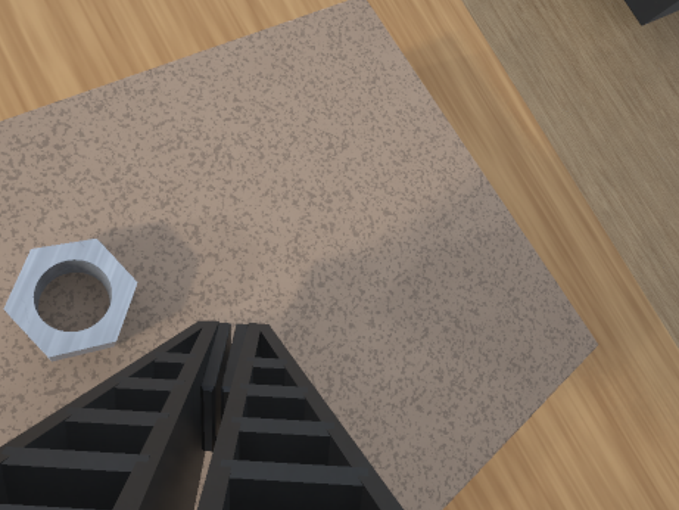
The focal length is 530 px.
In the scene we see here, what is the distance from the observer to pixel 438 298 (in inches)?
5.35

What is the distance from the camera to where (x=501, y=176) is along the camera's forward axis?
245 mm

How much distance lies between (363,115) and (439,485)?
3.58 inches

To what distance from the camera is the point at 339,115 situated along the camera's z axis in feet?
0.45

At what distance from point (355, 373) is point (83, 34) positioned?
0.500 feet

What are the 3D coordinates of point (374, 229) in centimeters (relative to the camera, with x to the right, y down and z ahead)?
(0.9, -0.7, 13.3)

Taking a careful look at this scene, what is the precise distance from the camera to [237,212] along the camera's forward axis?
11.9 cm

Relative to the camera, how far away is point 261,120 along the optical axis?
0.418 feet

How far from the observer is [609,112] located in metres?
1.41

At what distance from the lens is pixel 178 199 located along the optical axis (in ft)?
0.37

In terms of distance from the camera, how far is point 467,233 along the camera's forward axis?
145 millimetres

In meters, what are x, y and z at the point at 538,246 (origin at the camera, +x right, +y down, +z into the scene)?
(0.087, -0.004, 0.243)

